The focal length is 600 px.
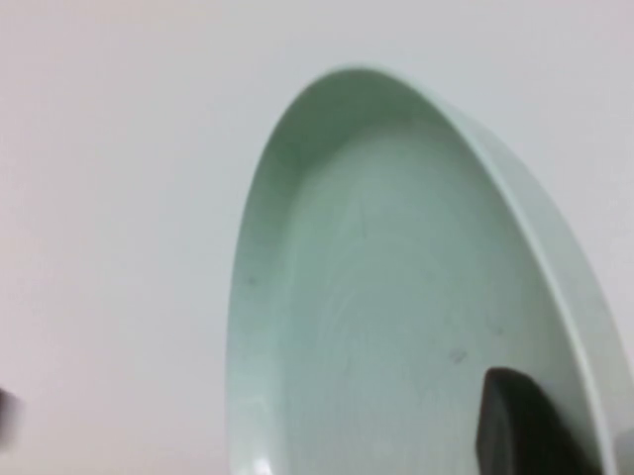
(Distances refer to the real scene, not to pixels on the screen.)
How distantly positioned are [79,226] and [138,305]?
0.332 ft

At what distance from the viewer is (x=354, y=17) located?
18.32 inches

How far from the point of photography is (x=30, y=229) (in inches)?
24.81

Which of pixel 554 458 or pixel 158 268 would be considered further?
pixel 158 268

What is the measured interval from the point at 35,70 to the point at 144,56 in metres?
0.135

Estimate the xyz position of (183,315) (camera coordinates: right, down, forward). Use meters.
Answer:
(-0.123, 0.061, 0.566)

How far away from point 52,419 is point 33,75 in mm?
362

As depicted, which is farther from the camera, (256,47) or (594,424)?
(256,47)

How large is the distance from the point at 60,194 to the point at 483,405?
57.6 cm

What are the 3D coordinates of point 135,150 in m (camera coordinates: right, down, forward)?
(-0.168, -0.094, 0.564)

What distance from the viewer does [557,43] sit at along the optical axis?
390 mm

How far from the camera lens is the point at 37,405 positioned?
0.668 meters

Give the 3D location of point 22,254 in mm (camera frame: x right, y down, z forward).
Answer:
(-309, 4, 641)

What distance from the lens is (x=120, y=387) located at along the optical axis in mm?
614

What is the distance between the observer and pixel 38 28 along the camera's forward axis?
1.927ft

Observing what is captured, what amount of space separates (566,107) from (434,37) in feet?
0.353

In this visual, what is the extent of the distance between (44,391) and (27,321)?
0.259 feet

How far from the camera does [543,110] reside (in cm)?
39.7

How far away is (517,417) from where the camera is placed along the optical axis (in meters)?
0.094

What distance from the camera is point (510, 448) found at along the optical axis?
0.285 ft
